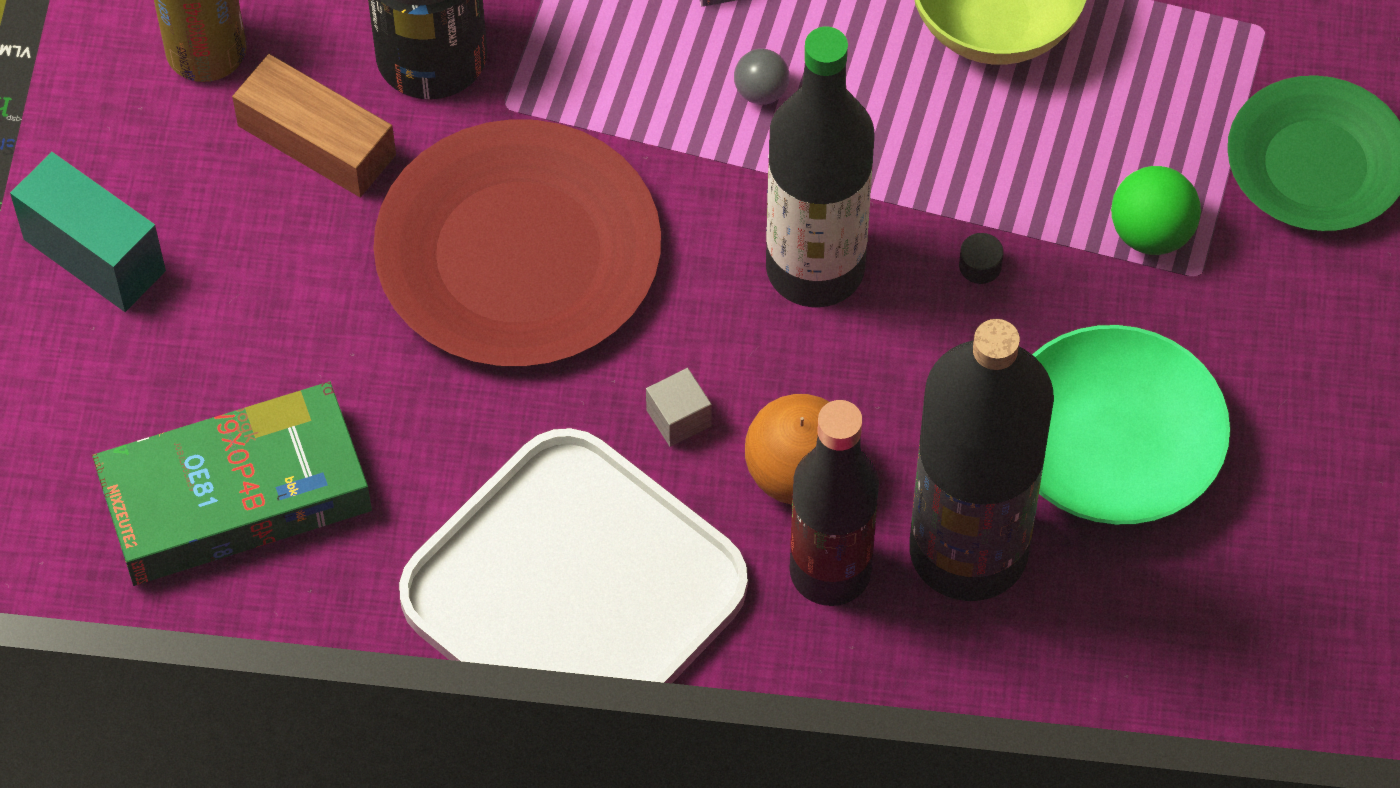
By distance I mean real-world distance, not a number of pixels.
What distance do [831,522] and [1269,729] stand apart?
0.357 m

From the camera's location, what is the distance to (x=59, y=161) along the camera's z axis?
2.962m

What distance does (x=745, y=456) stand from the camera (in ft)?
9.434

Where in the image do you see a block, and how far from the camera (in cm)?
(88,231), 293.2 cm

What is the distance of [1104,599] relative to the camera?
2.862m

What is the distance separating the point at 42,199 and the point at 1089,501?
2.666ft

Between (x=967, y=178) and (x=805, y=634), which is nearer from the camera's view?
(x=805, y=634)

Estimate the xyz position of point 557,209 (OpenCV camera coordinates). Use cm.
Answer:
(-10.9, -14.2, 301.6)

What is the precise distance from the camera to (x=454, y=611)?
2.854 metres

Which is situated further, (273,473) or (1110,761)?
(273,473)

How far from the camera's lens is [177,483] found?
2.862 meters

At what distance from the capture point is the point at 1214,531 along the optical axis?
9.475ft

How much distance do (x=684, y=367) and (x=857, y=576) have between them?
232mm

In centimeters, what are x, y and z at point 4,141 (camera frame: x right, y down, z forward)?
(-71.9, -26.1, 406.3)

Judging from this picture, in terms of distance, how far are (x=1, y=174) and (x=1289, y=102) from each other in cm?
153.9

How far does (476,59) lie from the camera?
10.008 ft

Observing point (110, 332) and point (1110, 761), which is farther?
point (110, 332)

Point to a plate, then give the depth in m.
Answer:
[1317, 153], 3.039 m

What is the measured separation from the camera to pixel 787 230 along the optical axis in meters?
2.895
